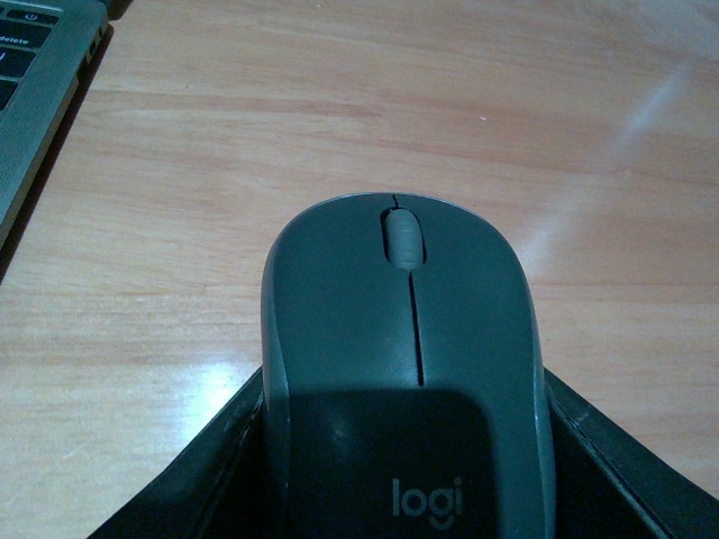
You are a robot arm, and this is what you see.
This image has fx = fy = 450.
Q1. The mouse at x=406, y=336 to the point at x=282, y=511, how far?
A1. ~3.5 cm

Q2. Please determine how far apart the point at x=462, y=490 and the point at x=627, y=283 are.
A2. ~14.3 cm

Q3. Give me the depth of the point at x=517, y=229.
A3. ~18.2 cm

